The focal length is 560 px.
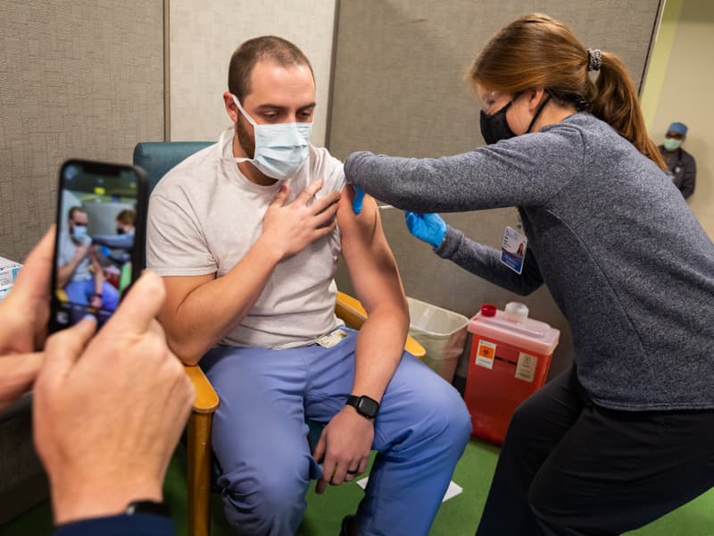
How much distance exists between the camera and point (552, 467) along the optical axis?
1244 millimetres

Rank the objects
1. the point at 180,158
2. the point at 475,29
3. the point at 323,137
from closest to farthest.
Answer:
the point at 180,158 < the point at 475,29 < the point at 323,137

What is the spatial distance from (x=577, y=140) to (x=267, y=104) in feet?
2.42

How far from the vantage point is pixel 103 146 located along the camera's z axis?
1.67m

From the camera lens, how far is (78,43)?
153 cm

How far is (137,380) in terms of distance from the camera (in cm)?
53

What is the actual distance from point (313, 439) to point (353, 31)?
1733 mm

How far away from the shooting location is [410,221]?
1.60m

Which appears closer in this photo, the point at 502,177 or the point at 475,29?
the point at 502,177

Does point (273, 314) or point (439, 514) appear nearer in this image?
point (273, 314)

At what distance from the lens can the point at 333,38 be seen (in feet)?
8.03

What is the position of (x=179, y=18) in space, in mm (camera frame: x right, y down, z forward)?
(-567, -799, 1798)

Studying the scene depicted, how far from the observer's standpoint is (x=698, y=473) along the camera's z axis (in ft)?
3.83

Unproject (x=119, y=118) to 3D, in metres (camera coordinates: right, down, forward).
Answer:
(-0.72, -0.45, 1.70)

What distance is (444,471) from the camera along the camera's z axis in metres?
1.36

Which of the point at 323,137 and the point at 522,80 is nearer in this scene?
the point at 522,80

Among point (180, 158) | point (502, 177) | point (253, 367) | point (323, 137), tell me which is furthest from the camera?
point (323, 137)

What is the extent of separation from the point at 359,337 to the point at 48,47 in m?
1.11

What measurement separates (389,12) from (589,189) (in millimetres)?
1481

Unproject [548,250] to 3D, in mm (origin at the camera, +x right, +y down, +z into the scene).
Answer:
(413, -38, 1212)

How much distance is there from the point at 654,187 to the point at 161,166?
127 cm

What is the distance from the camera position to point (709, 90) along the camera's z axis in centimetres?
507

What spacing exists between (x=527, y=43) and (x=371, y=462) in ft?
4.83
